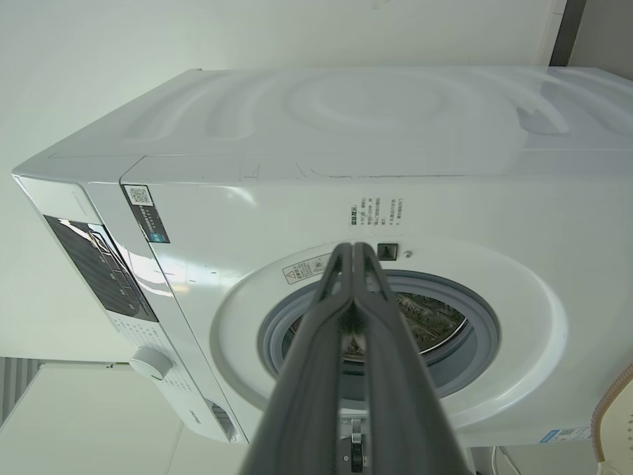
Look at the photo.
Question: So how much further back is the spot at (121, 414) than the spot at (632, 253), then? Roughly is fine. Write numbers in words.
Answer: one thousand eighty millimetres

Question: Next, the distance between the spot at (632, 253) and the spot at (548, 234). Roughly is fine. Write numbers in words.
Answer: one hundred four millimetres

Question: What is the Euclidean distance between the spot at (530, 311) and the spot at (379, 51)? Roughly is fine. Write numbers in words.
Answer: six hundred sixty-four millimetres

Question: Find the depth of the spot at (548, 234). Roughly is fine. Write numbers in words.
Answer: two hundred ninety-three millimetres

Question: Please tell me the depth of the spot at (138, 28) as seen from the camera. Roughly is fine. Write numbers in words.
Answer: seven hundred eighty-five millimetres

Question: Looking at this photo, what's the depth of the spot at (379, 51)? Roughly is fine. Write numbers in words.
Answer: seven hundred fifty-seven millimetres

Question: Please report the distance between the lens and the spot at (86, 49). Roughly is fine. Write numbers in words.
Answer: eight hundred twenty-two millimetres

